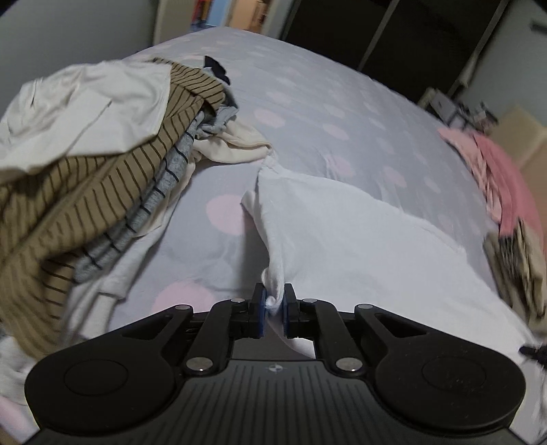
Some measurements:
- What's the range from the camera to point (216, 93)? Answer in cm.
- About 31.9 cm
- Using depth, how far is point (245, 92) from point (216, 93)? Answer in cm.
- About 29.8 cm
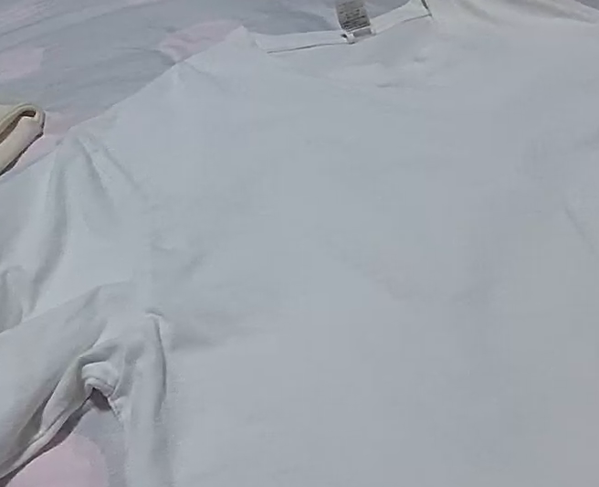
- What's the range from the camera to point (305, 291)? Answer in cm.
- About 32.7 cm
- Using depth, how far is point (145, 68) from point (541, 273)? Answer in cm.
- About 35.2 cm
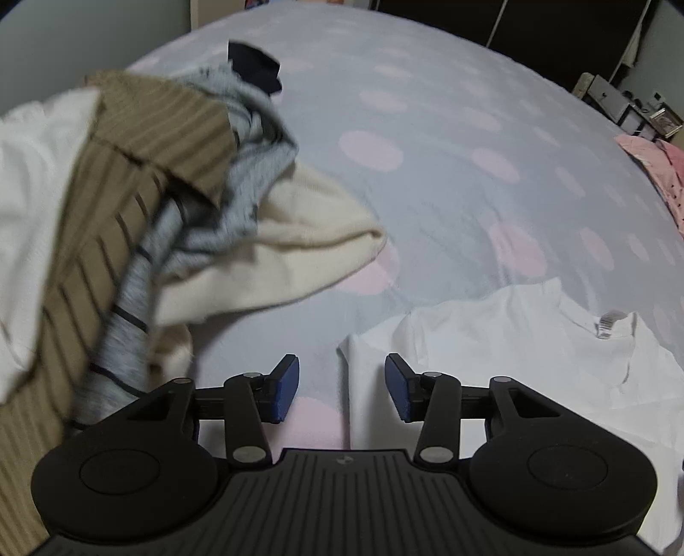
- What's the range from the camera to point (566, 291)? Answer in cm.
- About 26.8 cm
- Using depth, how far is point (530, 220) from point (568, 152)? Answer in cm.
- About 33.4 cm
